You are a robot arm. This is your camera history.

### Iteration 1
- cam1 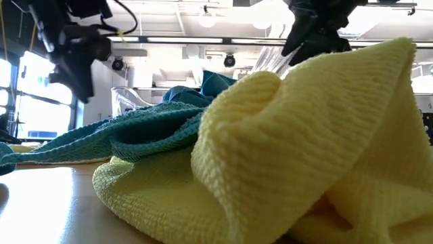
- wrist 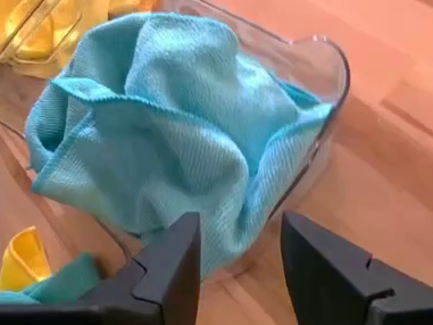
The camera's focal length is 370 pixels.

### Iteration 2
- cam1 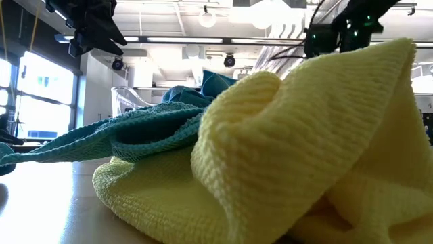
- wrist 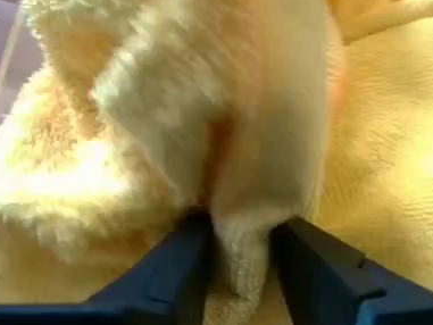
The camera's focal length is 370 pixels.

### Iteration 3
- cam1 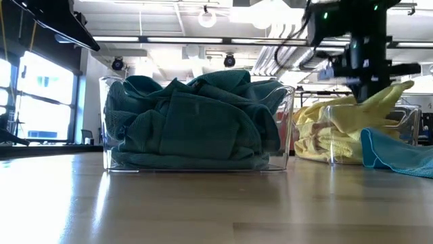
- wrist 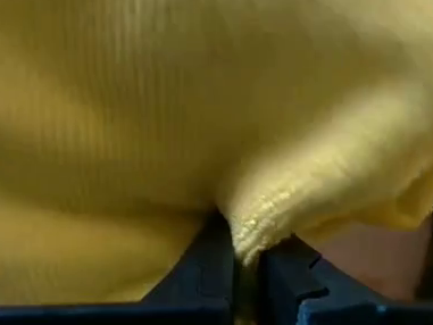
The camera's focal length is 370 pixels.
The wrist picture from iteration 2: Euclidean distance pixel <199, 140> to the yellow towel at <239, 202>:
18 mm
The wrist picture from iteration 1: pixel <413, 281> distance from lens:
66 mm
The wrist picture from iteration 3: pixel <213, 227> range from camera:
94 mm
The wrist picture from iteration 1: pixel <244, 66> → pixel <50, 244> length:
259 mm
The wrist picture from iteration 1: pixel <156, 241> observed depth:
83 mm
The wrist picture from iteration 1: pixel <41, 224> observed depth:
363 mm
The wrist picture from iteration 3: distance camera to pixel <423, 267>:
227 mm
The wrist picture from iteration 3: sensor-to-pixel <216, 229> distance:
90 mm
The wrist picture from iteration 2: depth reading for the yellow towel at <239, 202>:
92 mm
